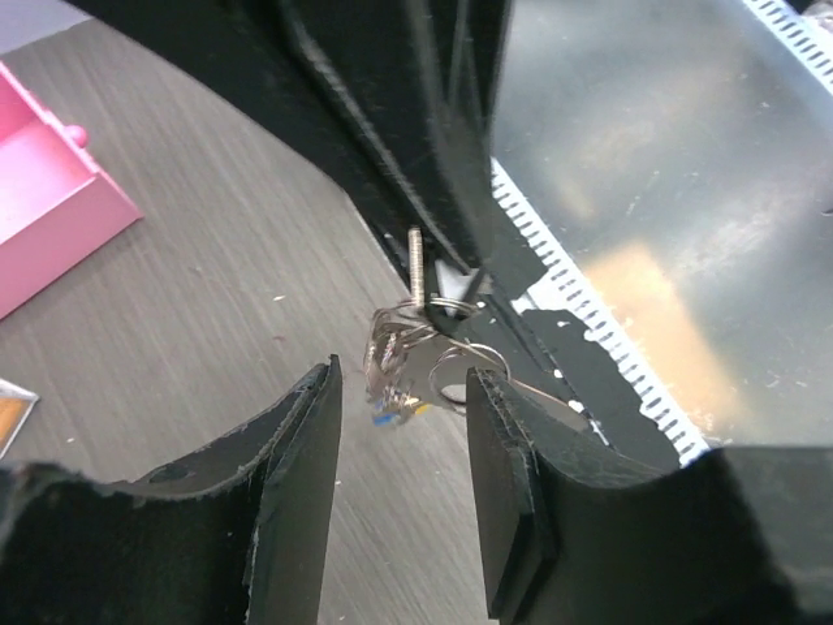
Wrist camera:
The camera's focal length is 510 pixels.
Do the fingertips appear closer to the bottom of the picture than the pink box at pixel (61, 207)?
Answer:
Yes.
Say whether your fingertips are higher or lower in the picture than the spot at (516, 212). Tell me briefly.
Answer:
In the picture, the fingertips appear lower than the spot at (516, 212).
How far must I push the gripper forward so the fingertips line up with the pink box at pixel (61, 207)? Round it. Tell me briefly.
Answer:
22 cm forward.
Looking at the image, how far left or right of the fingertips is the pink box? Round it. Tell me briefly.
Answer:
That's 26 cm left.
